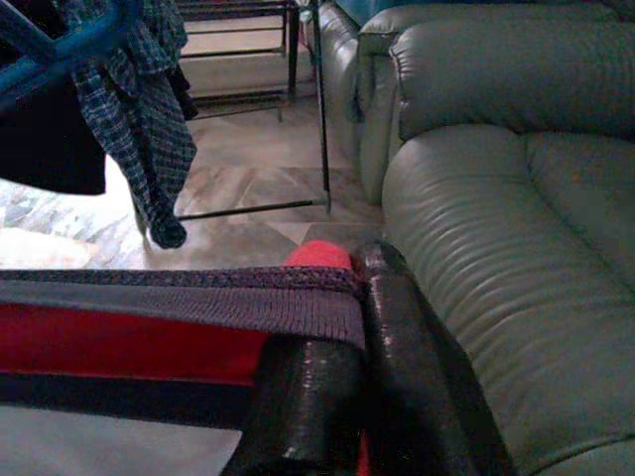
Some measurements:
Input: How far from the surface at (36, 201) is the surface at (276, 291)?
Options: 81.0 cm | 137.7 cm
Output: 137.7 cm
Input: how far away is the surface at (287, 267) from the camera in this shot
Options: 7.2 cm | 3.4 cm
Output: 7.2 cm
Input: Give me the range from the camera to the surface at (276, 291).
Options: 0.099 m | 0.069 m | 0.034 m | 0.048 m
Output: 0.069 m
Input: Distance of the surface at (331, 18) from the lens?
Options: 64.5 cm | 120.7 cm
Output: 120.7 cm
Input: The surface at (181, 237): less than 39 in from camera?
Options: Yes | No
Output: Yes
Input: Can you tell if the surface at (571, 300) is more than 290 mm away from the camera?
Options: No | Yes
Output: Yes
